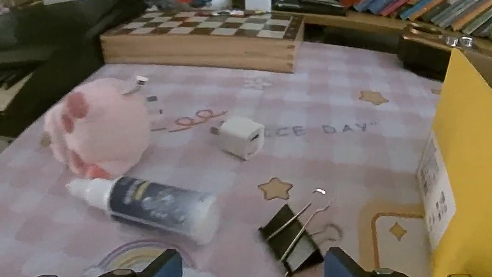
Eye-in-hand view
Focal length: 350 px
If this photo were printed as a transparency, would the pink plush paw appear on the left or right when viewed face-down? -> right
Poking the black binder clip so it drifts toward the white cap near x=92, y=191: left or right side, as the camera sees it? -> right
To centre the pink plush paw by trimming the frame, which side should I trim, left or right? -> right
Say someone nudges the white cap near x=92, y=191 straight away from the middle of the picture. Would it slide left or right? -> left
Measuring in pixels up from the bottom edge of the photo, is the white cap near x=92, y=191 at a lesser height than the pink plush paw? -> yes
